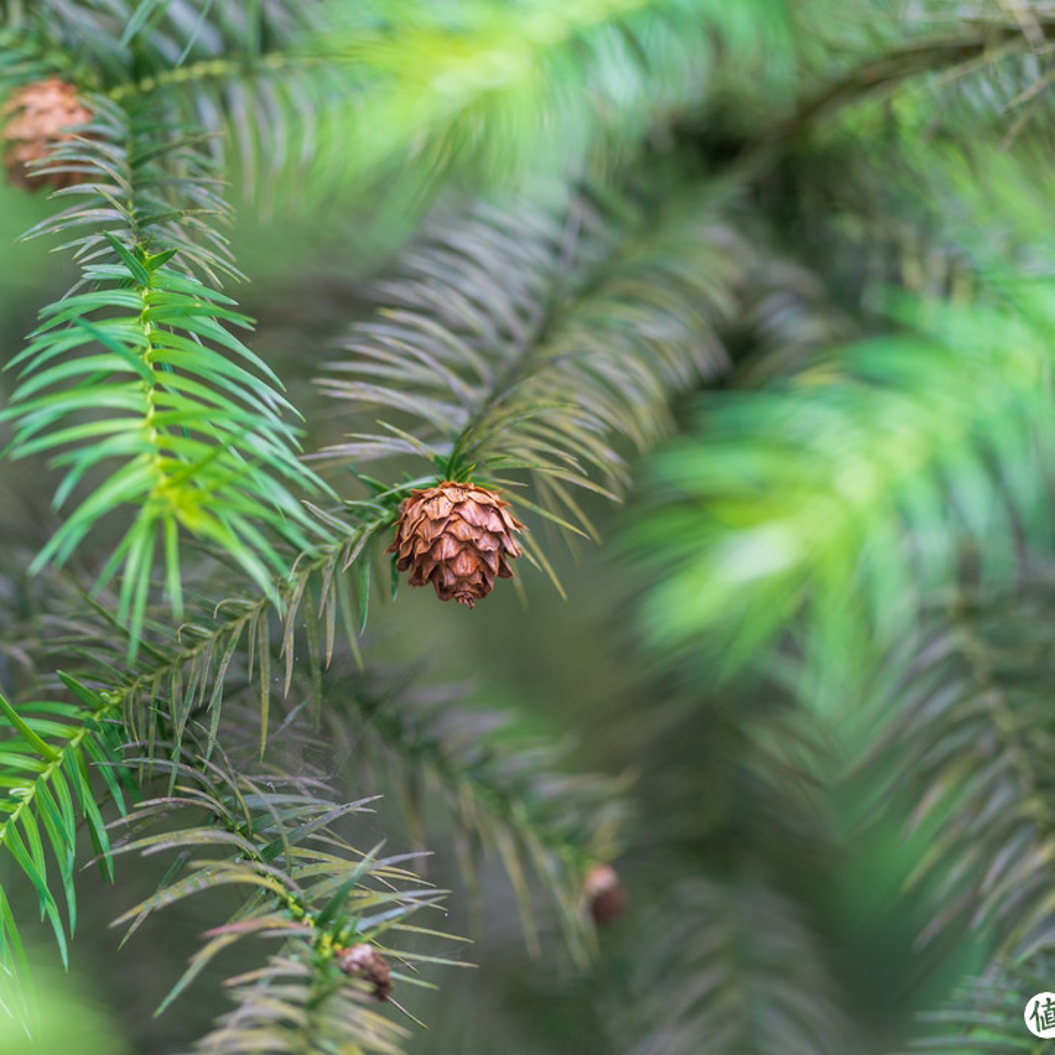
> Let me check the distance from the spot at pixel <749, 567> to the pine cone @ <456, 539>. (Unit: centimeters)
15.9 centimeters
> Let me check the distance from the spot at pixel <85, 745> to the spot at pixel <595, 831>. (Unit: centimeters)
19.3 centimeters
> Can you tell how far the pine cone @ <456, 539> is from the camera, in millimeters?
341 millimeters
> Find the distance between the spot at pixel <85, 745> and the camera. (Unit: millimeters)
339 millimeters
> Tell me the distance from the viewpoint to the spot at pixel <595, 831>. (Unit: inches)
18.7 inches
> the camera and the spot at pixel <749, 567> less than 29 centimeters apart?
nope
